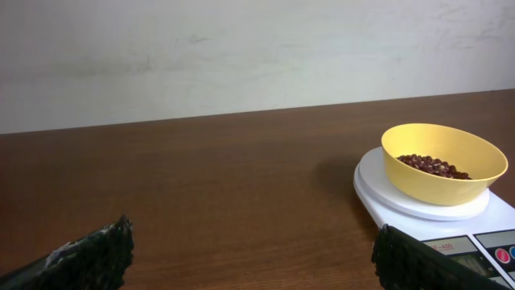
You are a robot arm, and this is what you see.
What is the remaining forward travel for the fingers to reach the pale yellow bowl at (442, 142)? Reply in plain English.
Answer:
The fingertips would draw even with the pale yellow bowl at (442, 142) after a forward move of 0.233 metres.
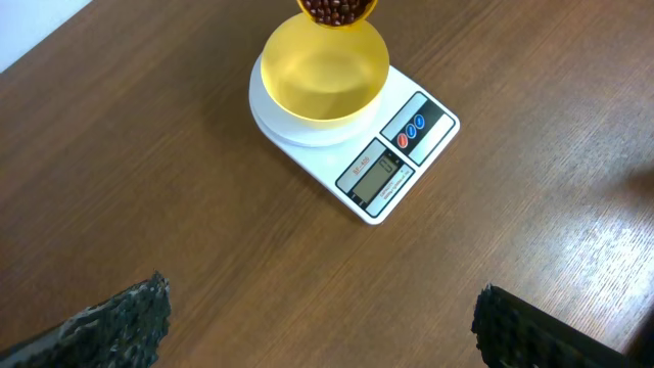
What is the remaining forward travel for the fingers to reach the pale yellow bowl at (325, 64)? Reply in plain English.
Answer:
The fingertips would draw even with the pale yellow bowl at (325, 64) after a forward move of 0.304 metres.
